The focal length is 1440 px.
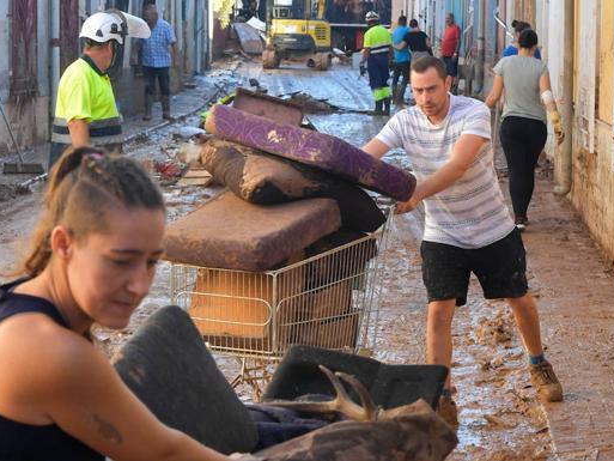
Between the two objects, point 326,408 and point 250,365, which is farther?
point 250,365

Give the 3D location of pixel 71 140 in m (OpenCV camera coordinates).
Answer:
(-1.74, -0.66, 10.64)

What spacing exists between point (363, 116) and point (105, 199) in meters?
25.6

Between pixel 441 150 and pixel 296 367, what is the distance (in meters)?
2.42

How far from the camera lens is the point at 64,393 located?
116 inches

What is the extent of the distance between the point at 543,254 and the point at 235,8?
53850 millimetres

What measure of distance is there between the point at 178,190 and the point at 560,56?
451 cm

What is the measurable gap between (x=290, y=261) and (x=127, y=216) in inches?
130

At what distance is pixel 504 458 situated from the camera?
670cm

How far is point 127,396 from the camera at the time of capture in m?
3.08

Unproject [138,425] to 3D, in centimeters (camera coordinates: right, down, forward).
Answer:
(-36, 42, 311)

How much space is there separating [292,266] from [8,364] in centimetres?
323

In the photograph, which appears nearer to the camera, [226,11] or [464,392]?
[464,392]

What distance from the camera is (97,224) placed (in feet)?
9.77

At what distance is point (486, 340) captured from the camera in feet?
29.6

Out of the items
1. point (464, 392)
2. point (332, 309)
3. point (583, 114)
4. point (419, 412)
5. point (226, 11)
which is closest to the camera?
point (419, 412)

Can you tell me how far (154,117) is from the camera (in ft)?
89.3

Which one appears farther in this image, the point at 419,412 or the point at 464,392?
the point at 464,392

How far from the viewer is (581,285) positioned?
1064 centimetres

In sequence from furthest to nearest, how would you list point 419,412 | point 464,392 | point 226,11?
1. point 226,11
2. point 464,392
3. point 419,412

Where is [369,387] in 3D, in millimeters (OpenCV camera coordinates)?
(202, 510, 4691)

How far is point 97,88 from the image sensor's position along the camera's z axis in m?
10.3

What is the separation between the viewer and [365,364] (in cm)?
474
